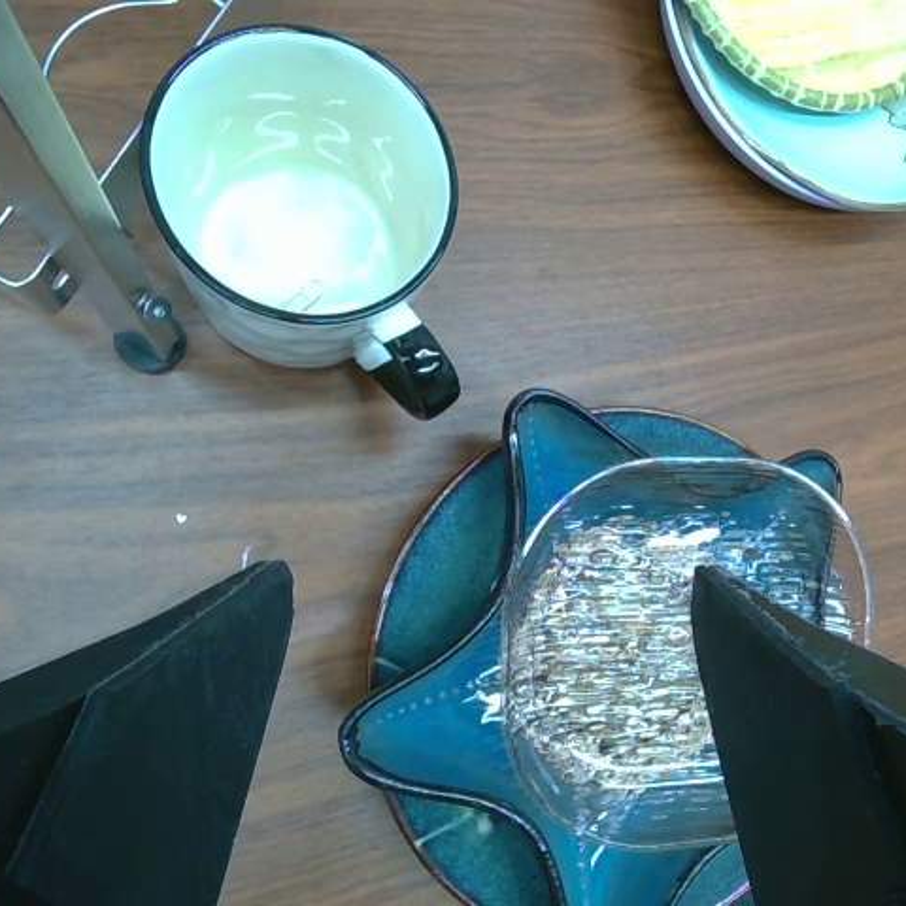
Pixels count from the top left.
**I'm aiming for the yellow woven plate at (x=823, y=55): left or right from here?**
right

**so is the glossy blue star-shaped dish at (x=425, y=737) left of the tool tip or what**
Yep

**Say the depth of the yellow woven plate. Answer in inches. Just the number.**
13.6

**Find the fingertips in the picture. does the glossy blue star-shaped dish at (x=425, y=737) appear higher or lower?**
Lower

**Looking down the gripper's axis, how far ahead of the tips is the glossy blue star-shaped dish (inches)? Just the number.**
0.5

